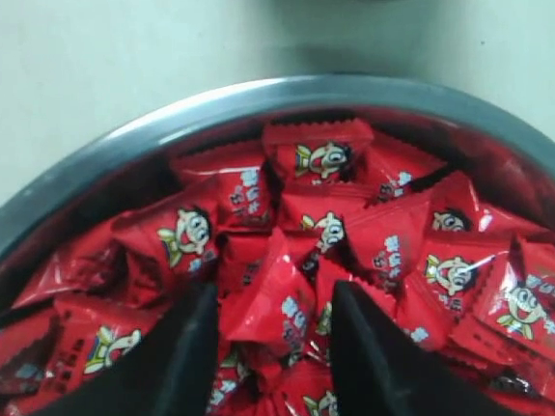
- Pixel <240, 296> — depth? Give it in mm. A rough figure will do. Leave out the unit.
= 121
- Please give distance of pixel <407, 243> from pixel <300, 298>. Give it in mm. A rough figure will do. Leave out the unit.
= 43
- Pixel <76, 235> is how far from the camera? Give it in mm. A rough figure will do. Leave out the unit.
= 116
- From the camera, how far is pixel <407, 243>? Give it in mm. A rough figure will do. Leave out the unit.
= 147
